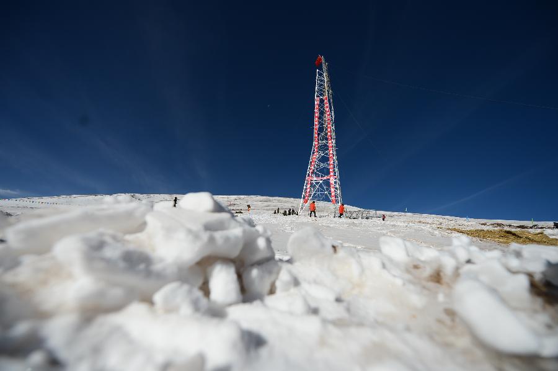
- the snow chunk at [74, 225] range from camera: 485 mm
